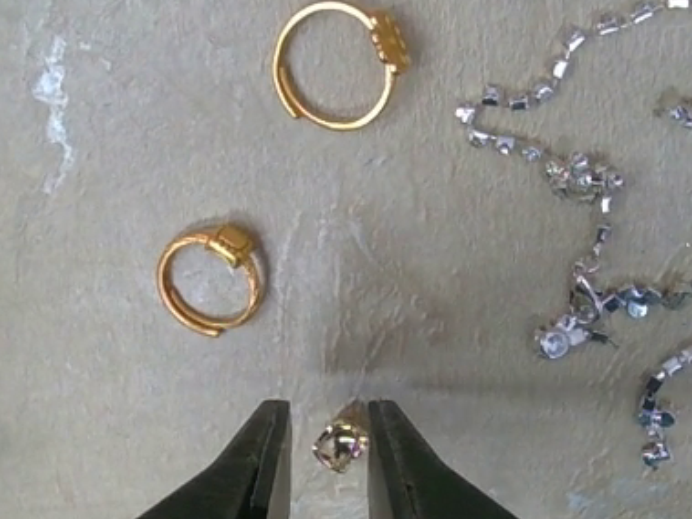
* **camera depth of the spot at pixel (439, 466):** 10.5 cm
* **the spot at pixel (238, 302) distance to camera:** 15.9 cm
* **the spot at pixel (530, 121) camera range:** 13.5 cm
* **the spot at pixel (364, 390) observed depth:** 16.1 cm
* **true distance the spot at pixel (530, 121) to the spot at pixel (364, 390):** 6.2 cm
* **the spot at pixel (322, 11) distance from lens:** 13.6 cm
